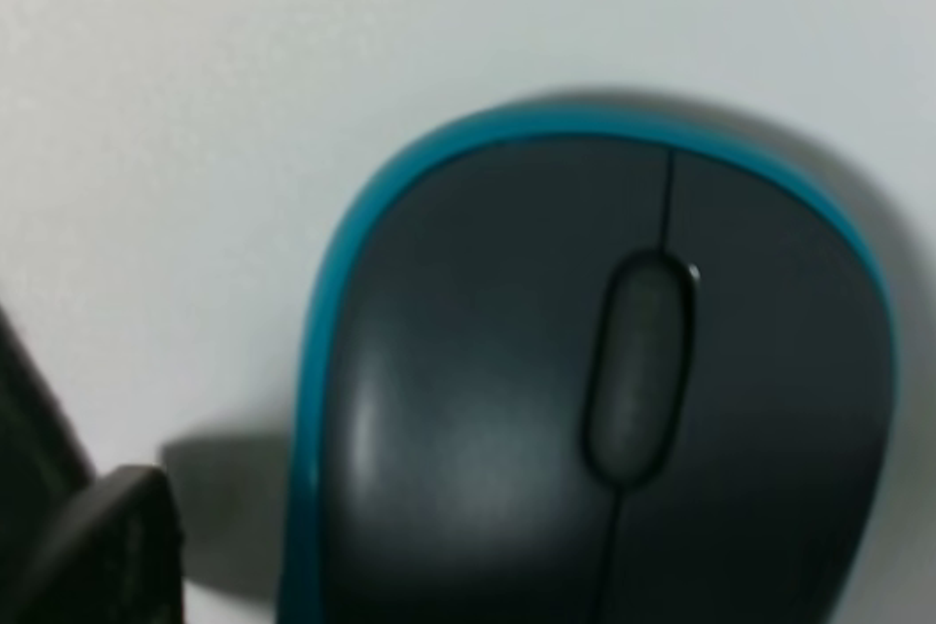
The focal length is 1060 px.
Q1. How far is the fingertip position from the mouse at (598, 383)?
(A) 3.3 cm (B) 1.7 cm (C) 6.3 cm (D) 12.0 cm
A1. A

